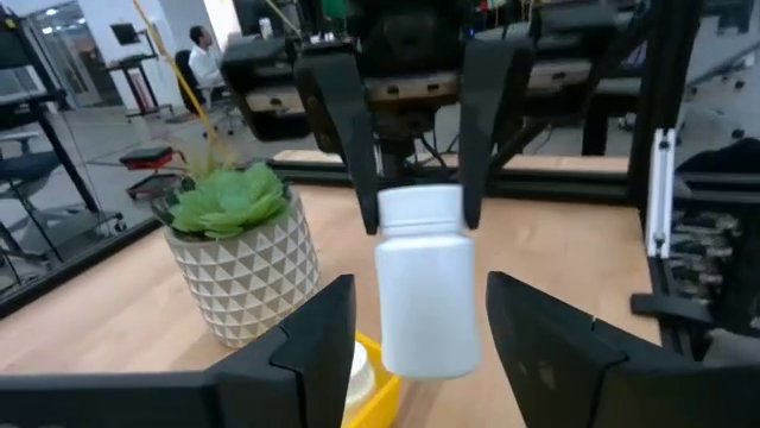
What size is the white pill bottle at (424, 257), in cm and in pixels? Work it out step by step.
Actual size ≈ 7.0 cm
Edges: (419, 186), (434, 378)
Apparent size = √((434 − 419)² + (378 − 186)²) = 193 px
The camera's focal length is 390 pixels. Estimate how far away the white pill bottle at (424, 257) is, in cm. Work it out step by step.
Depth = focal length × actual size ÷ apparent size = 390 × 7.0 ÷ 193 = 14.1 cm
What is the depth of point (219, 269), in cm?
33.5
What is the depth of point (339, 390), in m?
0.08
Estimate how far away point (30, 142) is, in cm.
284.6
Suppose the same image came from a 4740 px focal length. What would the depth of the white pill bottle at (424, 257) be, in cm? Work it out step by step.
Depth = focal length × actual size ÷ apparent size = 4740 × 7.0 ÷ 193 = 171.9 cm
